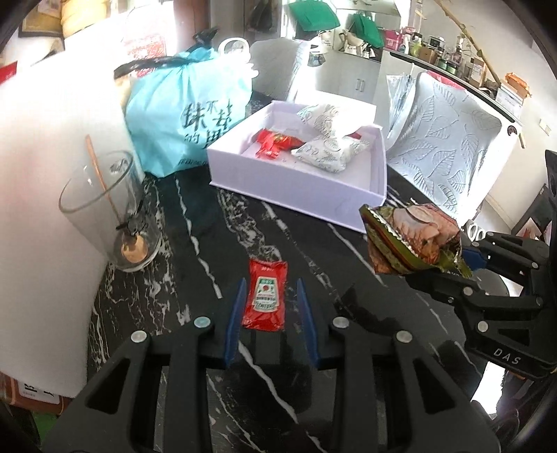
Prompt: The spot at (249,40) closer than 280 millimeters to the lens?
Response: no

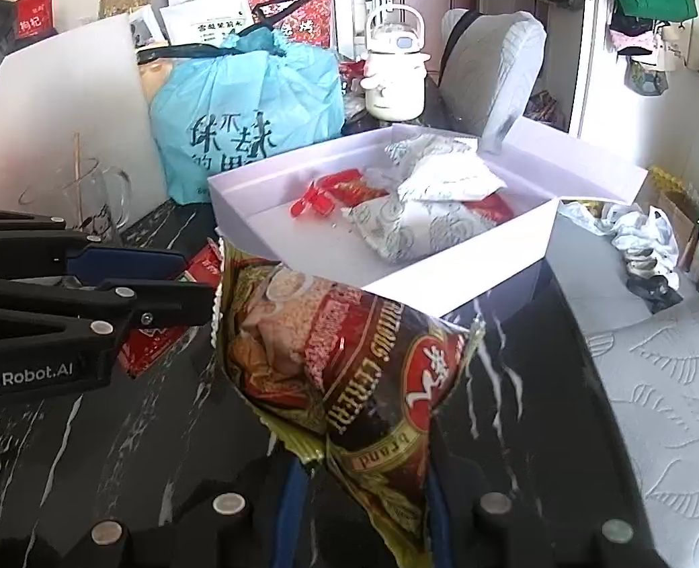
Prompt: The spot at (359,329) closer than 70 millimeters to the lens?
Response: no

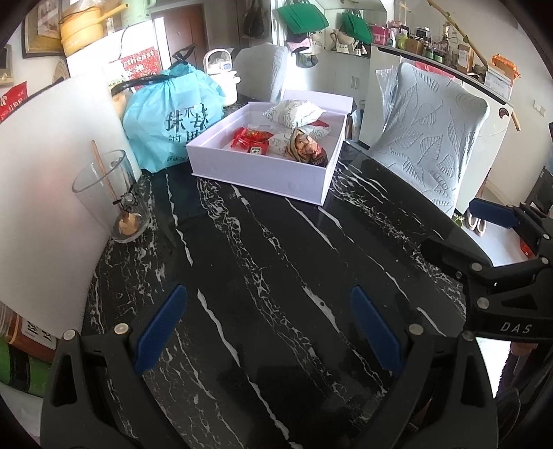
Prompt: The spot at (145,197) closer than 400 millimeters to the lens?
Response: yes

